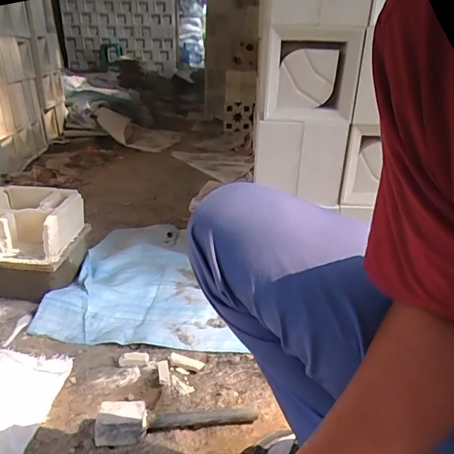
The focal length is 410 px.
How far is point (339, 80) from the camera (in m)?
0.933
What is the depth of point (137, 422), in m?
0.675
